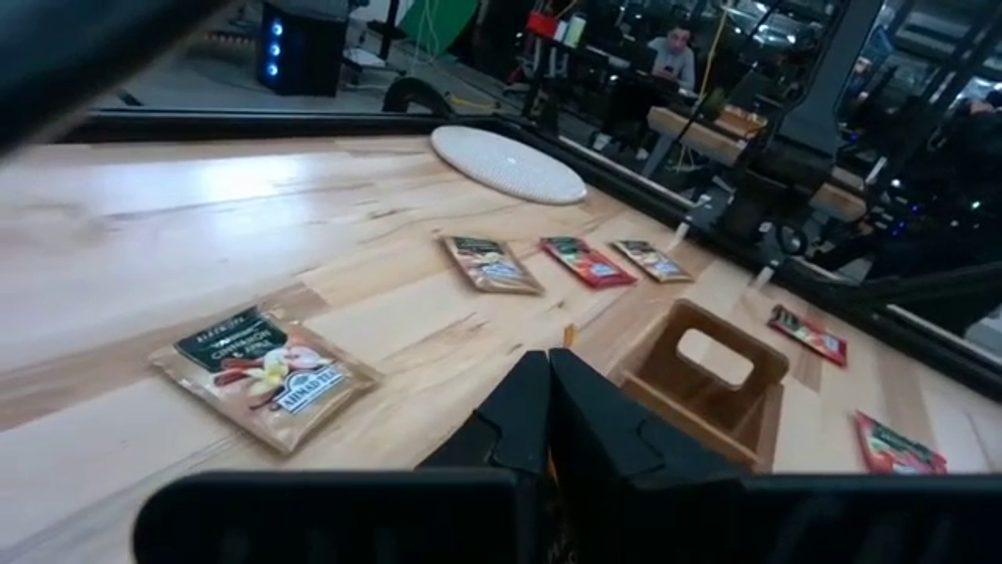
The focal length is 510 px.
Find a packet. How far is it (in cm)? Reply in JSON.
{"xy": [255, 362], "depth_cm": 22.6}
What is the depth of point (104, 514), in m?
0.159
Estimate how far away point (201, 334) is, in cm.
23.0
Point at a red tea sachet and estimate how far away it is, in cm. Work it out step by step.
Pixel: (569, 249)
Endpoints: (552, 238), (617, 285)
Span in the image = sqrt((617 - 552)**2 + (285 - 238)**2) = 80 px
Physical span ~ 7.4 cm
Distance = focal length * physical span / span in the image = 510 * 7.4 / 80 = 47.2 cm
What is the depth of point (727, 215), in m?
0.612
